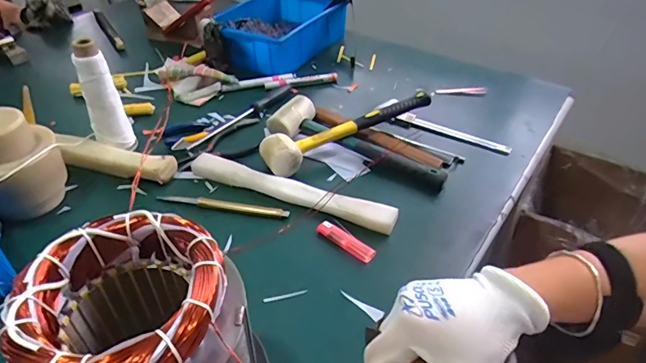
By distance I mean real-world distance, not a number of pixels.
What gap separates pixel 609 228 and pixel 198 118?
4.271ft

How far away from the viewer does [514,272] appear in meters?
0.360

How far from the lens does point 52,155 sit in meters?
0.584

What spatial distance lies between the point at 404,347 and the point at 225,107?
2.028ft

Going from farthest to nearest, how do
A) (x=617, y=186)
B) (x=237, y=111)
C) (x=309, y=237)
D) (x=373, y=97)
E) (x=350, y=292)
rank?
1. (x=617, y=186)
2. (x=373, y=97)
3. (x=237, y=111)
4. (x=309, y=237)
5. (x=350, y=292)

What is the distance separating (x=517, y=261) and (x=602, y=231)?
504mm

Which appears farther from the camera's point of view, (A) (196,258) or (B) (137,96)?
(B) (137,96)

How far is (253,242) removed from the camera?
53.8 cm

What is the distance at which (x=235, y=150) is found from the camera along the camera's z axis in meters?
0.674

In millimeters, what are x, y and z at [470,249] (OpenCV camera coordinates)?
(180, 83, 537)

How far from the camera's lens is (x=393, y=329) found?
311 mm

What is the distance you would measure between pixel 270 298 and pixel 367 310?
10.6 centimetres

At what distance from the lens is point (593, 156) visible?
127.7 centimetres

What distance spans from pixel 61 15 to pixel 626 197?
5.295 ft

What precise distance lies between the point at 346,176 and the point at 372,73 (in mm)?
393

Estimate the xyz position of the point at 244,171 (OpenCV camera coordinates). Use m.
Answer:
(-0.110, -0.014, 0.617)

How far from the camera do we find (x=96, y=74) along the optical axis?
0.607m

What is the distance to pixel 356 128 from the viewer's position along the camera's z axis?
668 mm

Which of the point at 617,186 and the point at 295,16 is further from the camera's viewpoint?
the point at 617,186

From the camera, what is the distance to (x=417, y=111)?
0.757 m

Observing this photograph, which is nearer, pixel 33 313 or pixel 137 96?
pixel 33 313

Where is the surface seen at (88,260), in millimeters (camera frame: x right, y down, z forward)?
(-170, 57, 318)

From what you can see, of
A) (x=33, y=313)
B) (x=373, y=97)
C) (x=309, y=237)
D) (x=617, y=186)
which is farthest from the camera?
(x=617, y=186)
